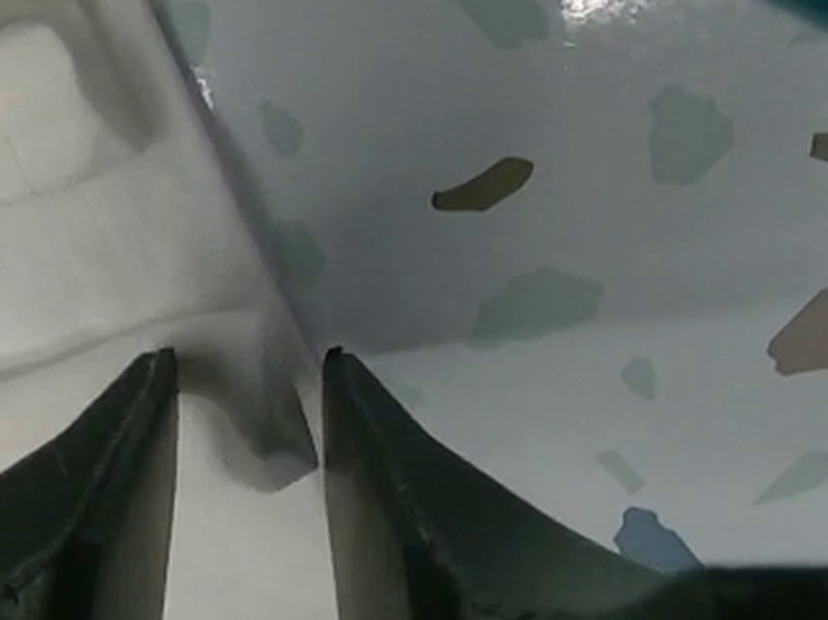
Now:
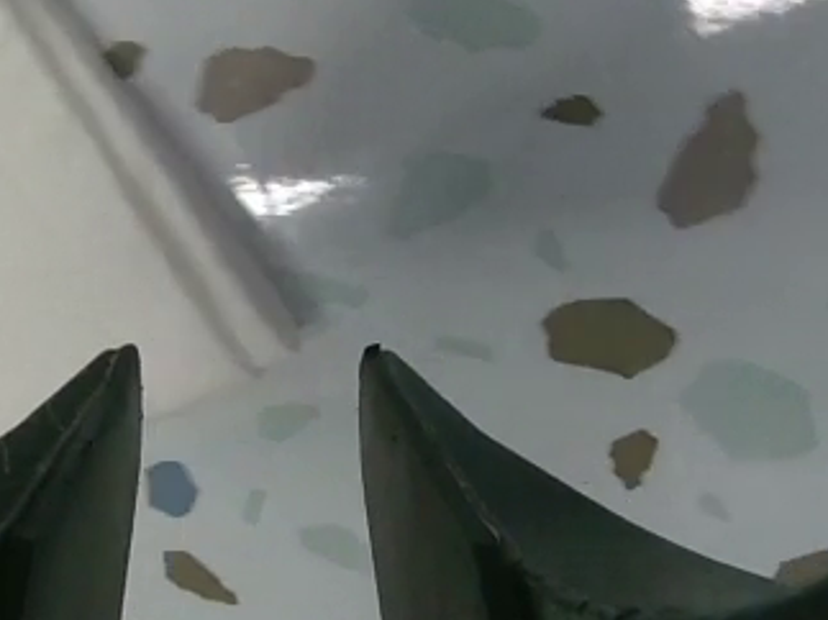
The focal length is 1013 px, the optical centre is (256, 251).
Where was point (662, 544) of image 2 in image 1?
on the gripper
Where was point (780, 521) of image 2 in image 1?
out of view
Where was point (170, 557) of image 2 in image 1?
out of view
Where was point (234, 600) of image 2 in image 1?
out of view
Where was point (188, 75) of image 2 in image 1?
out of view
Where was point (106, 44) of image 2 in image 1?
out of view
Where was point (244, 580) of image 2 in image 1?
out of view
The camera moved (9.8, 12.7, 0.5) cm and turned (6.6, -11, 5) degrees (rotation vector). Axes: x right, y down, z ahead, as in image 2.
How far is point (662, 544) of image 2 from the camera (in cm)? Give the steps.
Match in image 1: it moves with the camera, so can't triangulate
Estimated depth ≈ 8.0 cm
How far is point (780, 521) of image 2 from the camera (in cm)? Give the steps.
Match in image 1: out of view, so can't triangulate
Estimated depth ≈ 17.8 cm
